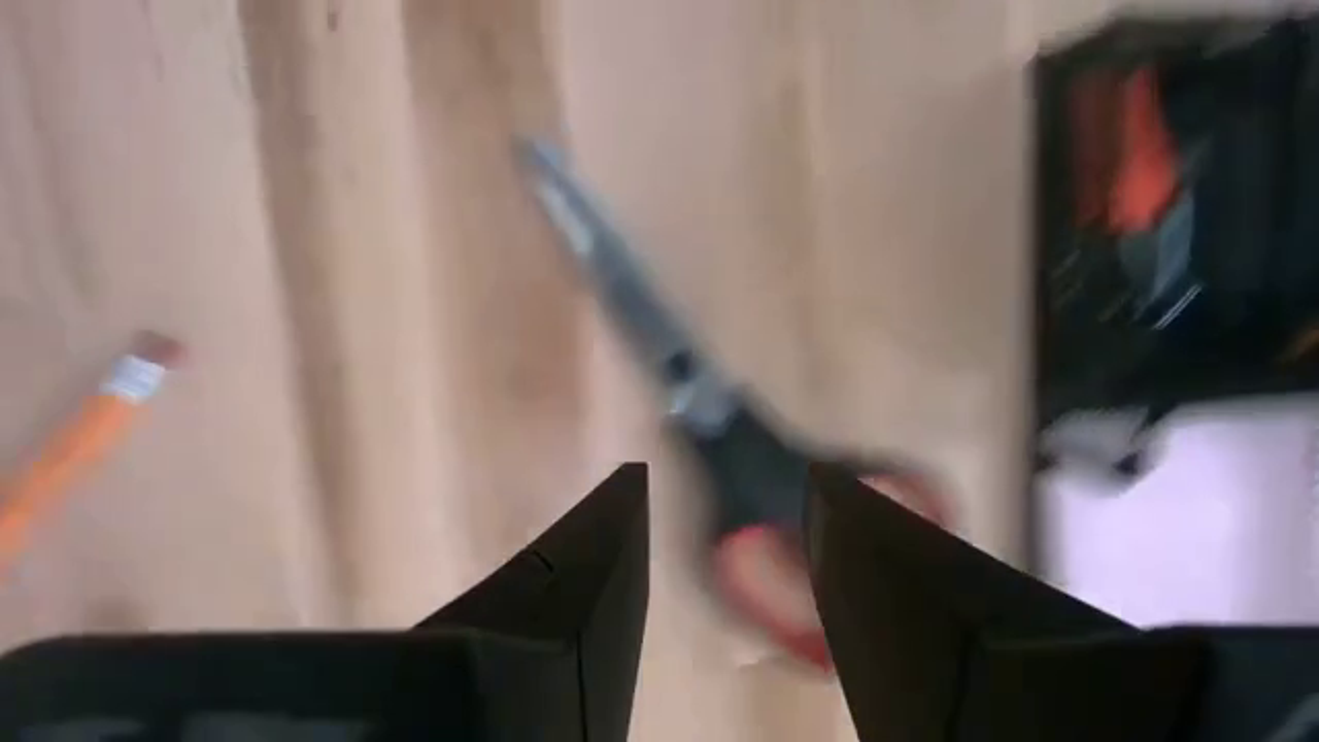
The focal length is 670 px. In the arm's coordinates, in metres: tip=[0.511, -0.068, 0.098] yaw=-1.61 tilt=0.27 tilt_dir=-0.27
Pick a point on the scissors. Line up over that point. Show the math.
Scissors: at (753, 460)
Spot straight below the gripper: (687, 404)
Offset right in the image ≈ 0.020 m
Offset up in the image ≈ -0.016 m
Image right, in the arm's axes = (cos(yaw), sin(yaw)) = (cos(-1.61), sin(-1.61)) = (-0.039, -0.999)
Image up, in the arm's axes = (-sin(yaw), cos(yaw)) = (0.999, -0.039)
Move = offset right · image right + offset up · image up = 0.020 · (-0.039, -0.999) + (-0.016) · (0.999, -0.039) = (-0.017, -0.019) m
Target = tip + move = (0.511, -0.068) + (-0.017, -0.019) = (0.494, -0.087) m
Distance to move = √((-0.017)² + (-0.019)²) = 0.025 m
Already lined up (within 0.02 m)? 0.025 ≥ 0.02, so no
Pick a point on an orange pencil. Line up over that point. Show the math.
Orange pencil: at (89, 433)
Spot straight below the gripper: (687, 404)
Offset right in the image ≈ -0.172 m
Offset up in the image ≈ -0.008 m
Image right, in the arm's axes = (cos(yaw), sin(yaw)) = (cos(-1.61), sin(-1.61)) = (-0.039, -0.999)
Image up, in the arm's axes = (-sin(yaw), cos(yaw)) = (0.999, -0.039)
Move = offset right · image right + offset up · image up = -0.172 · (-0.039, -0.999) + (-0.008) · (0.999, -0.039) = (-0.001, 0.172) m
Target = tip + move = (0.511, -0.068) + (-0.001, 0.172) = (0.510, 0.104) m
Distance to move = √((-0.001)² + 0.172²) = 0.172 m
Already lined up (within 0.02 m)? 0.172 ≥ 0.02, so no
